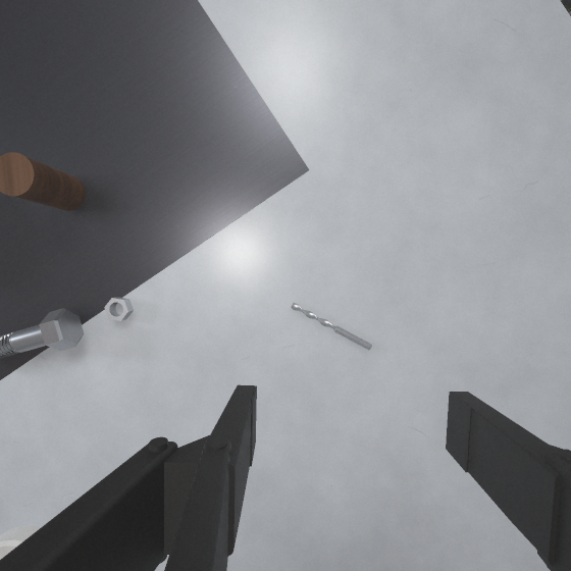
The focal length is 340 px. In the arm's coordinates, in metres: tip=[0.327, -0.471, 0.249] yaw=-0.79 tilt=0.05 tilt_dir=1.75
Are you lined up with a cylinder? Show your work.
Cylinder: pixel (39, 183)
Where the gripper would land: (323, 337)
Gap right in the image ≈ -0.221 m
Gap up in the image ≈ 0.121 m
Image right, in the arm's axes = (cos(yaw), sin(yaw)) = (cos(-0.79), sin(-0.79)) = (0.704, -0.710)
Image up, in the arm's axes = (-sin(yaw), cos(yaw)) = (0.710, 0.704)
Move = gap right × image right + gap up × image up = -0.221 × (0.704, -0.710) + 0.121 × (0.710, 0.704) = (-0.070, 0.242) m
New position = tip + move = (0.327, -0.471) + (-0.070, 0.242) = (0.257, -0.229) m
Length of the move = √((-0.070)² + 0.242²) = 0.252 m
Lined up (within 0.02 m)? 0.252 ≥ 0.02, so no
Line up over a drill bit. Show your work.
Drill bit: pixel (335, 328)
Where the gripper would land: (323, 337)
Gap right in the image ≈ 0.011 m
Gap up in the image ≈ 0.009 m
Image right, in the arm's axes = (cos(yaw), sin(yaw)) = (cos(-0.79), sin(-0.79)) = (0.704, -0.710)
Image up, in the arm's axes = (-sin(yaw), cos(yaw)) = (0.710, 0.704)
Move = gap right × image right + gap up × image up = 0.011 × (0.704, -0.710) + 0.009 × (0.710, 0.704) = (0.014, -0.001) m
New position = tip + move = (0.327, -0.471) + (0.014, -0.001) = (0.341, -0.472) m
Length of the move = √(0.014² + (-0.001)²) = 0.014 m
Lined up before moving (within 0.02 m)? 0.014 < 0.02, so yes
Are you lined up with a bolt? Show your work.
Bolt: pixel (49, 332)
Where the gripper would land: (323, 337)
Gap right in the image ≈ -0.231 m
Gap up in the image ≈ 0.002 m
Image right, in the arm's axes = (cos(yaw), sin(yaw)) = (cos(-0.79), sin(-0.79)) = (0.704, -0.710)
Image up, in the arm's axes = (-sin(yaw), cos(yaw)) = (0.710, 0.704)
Move = gap right × image right + gap up × image up = -0.231 × (0.704, -0.710) + 0.002 × (0.710, 0.704) = (-0.161, 0.165) m
New position = tip + move = (0.327, -0.471) + (-0.161, 0.165) = (0.166, -0.306) m
Length of the move = √((-0.161)² + 0.165²) = 0.231 m
Lined up (within 0.02 m)? 0.231 ≥ 0.02, so no
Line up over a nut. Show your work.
Nut: pixel (113, 312)
Where the gripper would land: (323, 337)
Gap right in the image ≈ -0.191 m
Gap up in the image ≈ 0.018 m
Image right, in the arm's axes = (cos(yaw), sin(yaw)) = (cos(-0.79), sin(-0.79)) = (0.704, -0.710)
Image up, in the arm's axes = (-sin(yaw), cos(yaw)) = (0.710, 0.704)
Move = gap right × image right + gap up × image up = -0.191 × (0.704, -0.710) + 0.018 × (0.710, 0.704) = (-0.122, 0.148) m
New position = tip + move = (0.327, -0.471) + (-0.122, 0.148) = (0.205, -0.323) m
Length of the move = √((-0.122)² + 0.148²) = 0.192 m
Lined up before moving (within 0.02 m)? 0.192 ≥ 0.02, so no
